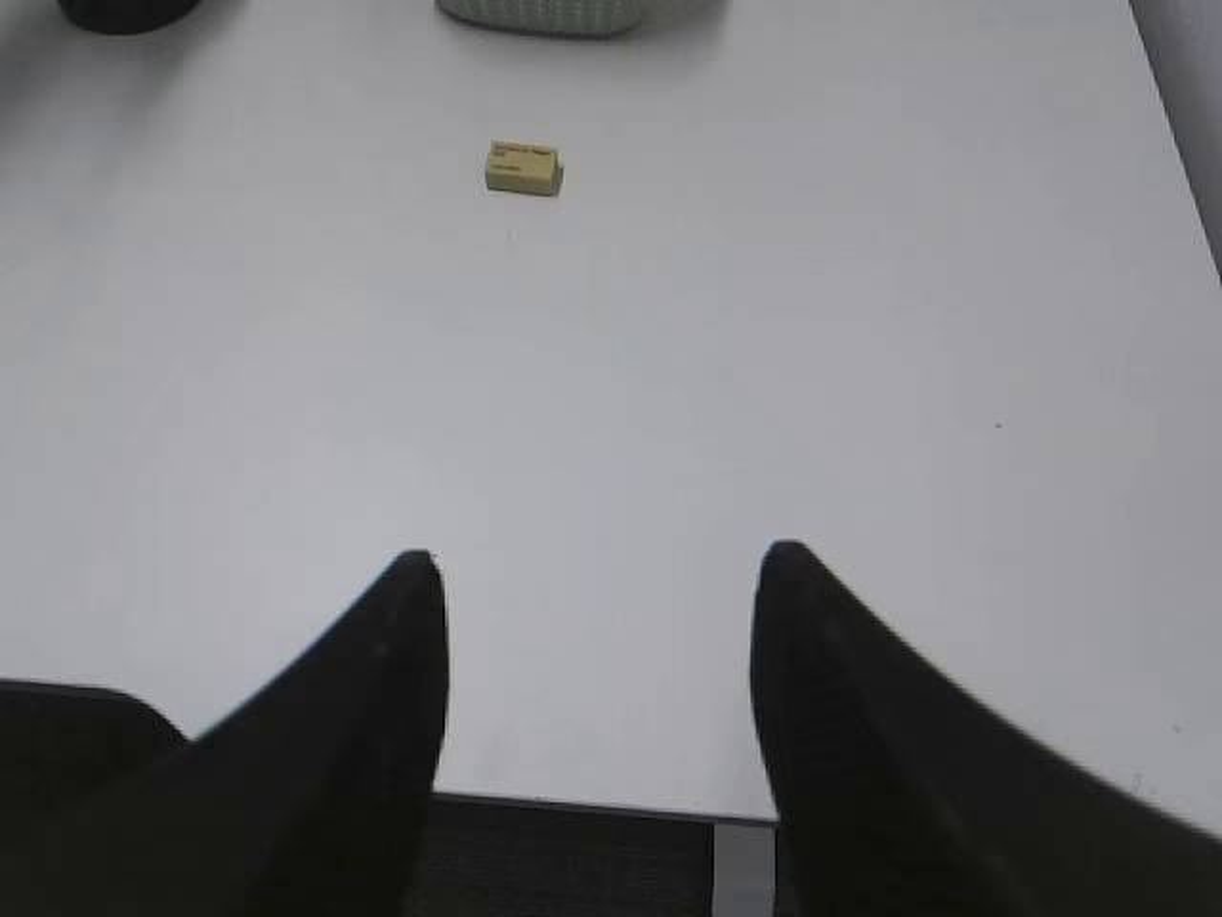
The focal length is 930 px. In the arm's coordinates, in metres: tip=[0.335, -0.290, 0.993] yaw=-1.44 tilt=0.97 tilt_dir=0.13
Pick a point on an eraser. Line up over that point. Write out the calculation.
Eraser: at (520, 167)
Going straight down, the gripper lands at: (604, 842)
Error right in the image ≈ -0.034 m
Error up in the image ≈ 0.287 m
Image right, in the arm's axes = (cos(yaw), sin(yaw)) = (cos(-1.44), sin(-1.44)) = (0.130, -0.991)
Image up, in the arm's axes = (-sin(yaw), cos(yaw)) = (0.991, 0.130)
Move = error right * image right + error up * image up = -0.034 * (0.130, -0.991) + 0.287 * (0.991, 0.130) = (0.280, 0.071) m
Target = tip + move = (0.335, -0.290) + (0.280, 0.071) = (0.615, -0.219) m
Distance to move = sqrt(0.280^2 + 0.071^2) = 0.289 m
Lined up before the move (within 0.02 m)? 0.289 >= 0.02, so no
